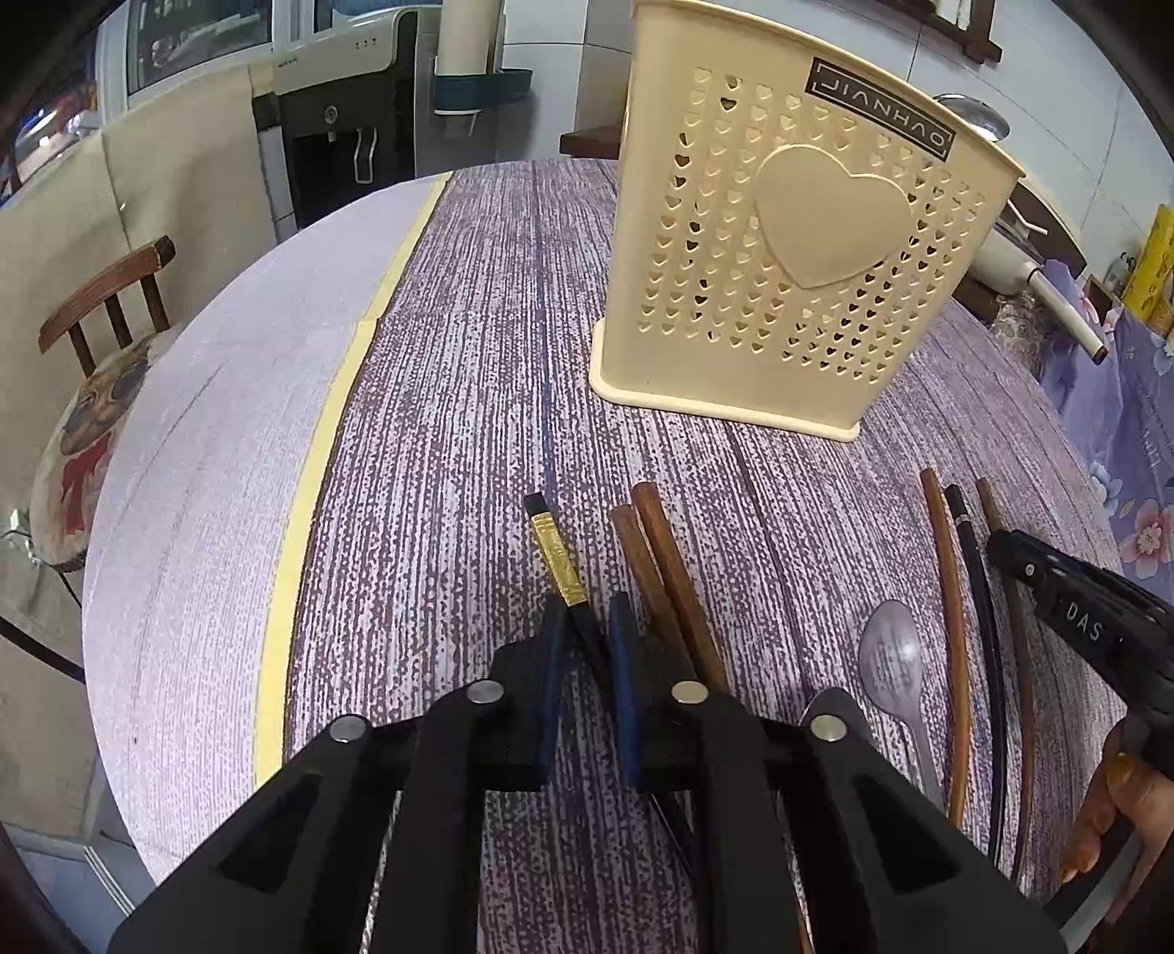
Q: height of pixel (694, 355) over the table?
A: It's 2.8 cm up.
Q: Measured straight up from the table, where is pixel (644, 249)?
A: It's 6.9 cm up.
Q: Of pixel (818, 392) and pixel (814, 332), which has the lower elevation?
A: Pixel (818, 392) is lower.
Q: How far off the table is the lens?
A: It's 12.8 cm up.
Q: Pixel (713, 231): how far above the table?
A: It's 8.0 cm up.
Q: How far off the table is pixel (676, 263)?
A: Its height is 6.6 cm.
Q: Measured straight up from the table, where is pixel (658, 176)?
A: Its height is 9.5 cm.
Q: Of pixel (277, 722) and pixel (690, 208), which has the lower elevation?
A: It's pixel (277, 722).
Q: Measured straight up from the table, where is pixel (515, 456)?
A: It's 0.0 cm up.
